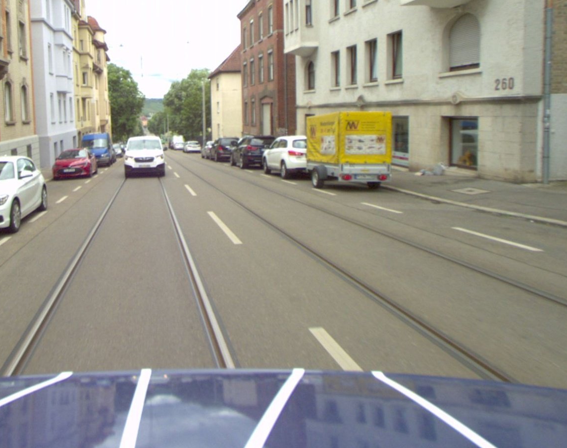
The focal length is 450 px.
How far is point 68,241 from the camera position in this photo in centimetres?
721

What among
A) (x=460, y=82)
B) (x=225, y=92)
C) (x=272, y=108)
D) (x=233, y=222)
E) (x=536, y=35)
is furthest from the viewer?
(x=225, y=92)

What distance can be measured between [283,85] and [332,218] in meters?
22.5

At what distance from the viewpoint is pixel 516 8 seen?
12.1m

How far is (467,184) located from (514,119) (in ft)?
6.87

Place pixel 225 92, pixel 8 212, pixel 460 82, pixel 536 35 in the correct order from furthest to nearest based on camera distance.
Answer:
pixel 225 92
pixel 460 82
pixel 536 35
pixel 8 212

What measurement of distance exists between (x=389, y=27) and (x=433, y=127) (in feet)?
14.5

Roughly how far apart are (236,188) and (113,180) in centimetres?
654

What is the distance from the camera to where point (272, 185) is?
15809 mm

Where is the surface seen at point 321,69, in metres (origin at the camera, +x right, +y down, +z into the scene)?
(1.77, -7.77, 23.47)

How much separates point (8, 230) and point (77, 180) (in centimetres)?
1325

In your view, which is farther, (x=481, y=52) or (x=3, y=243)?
(x=481, y=52)

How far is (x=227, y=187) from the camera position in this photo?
50.2 feet

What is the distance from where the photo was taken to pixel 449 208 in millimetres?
11674

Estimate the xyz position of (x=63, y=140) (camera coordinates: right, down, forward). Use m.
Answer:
(-15.42, -5.55, 28.85)

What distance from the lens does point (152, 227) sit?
28.0 ft

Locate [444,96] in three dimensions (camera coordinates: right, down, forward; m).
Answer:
(4.53, -3.87, 15.04)

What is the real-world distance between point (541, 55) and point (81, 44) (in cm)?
3693

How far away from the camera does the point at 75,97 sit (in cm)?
3384

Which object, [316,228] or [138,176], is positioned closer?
[316,228]

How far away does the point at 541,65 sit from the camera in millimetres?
12277

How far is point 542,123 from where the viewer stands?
497 inches

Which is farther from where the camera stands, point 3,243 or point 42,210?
point 42,210
